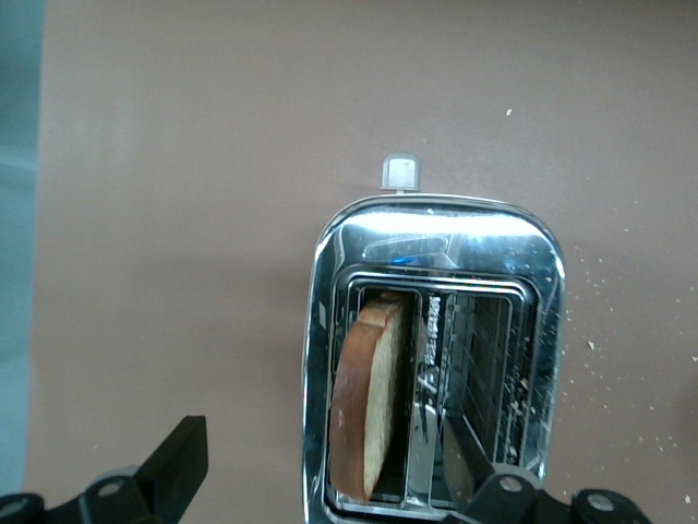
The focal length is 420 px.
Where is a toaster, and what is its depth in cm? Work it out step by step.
Pixel: (476, 262)
Edges: (305, 336), (560, 349)
Apparent size = √((560 − 305)² + (349 − 336)²) = 255 px
Physical size ≈ 15.0 cm
Distance from the camera = focal length × physical size / apparent size = 420 × 15.0 / 255 = 24.7 cm
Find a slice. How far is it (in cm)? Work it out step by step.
Pixel: (362, 412)
Edges: (351, 496), (380, 297)
Apparent size = √((380 − 351)² + (496 − 297)²) = 201 px
Physical size ≈ 11.0 cm
Distance from the camera = focal length × physical size / apparent size = 420 × 11.0 / 201 = 23.0 cm
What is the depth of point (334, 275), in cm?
25.0
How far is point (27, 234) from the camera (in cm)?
46.4
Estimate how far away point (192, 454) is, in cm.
13.8
